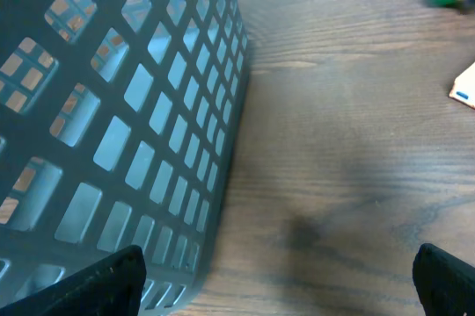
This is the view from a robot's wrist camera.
Q1. How big is the gap between the gripper tips and the basket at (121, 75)? Answer in a sentence.
A1. The distance from the fingertips to the basket is 113mm.

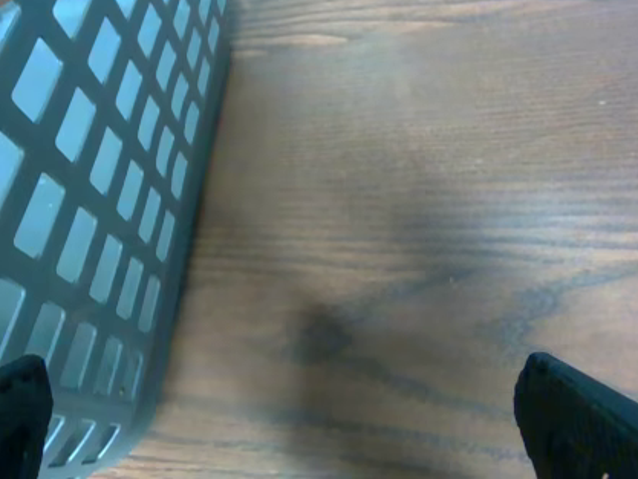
Q2. How big is the gap between the gripper tips and the basket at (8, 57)? Answer in a sentence.
A2. The distance from the fingertips to the basket is 112mm.

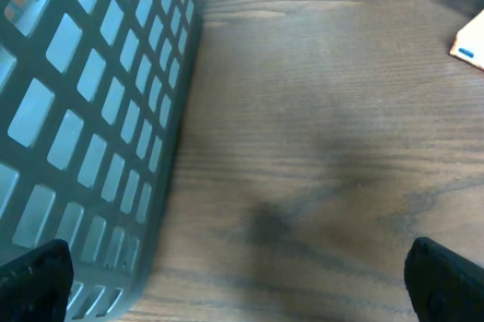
Q3. How big is the gap between the gripper tips and the basket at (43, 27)? Answer in a sentence.
A3. The distance from the fingertips to the basket is 113mm.

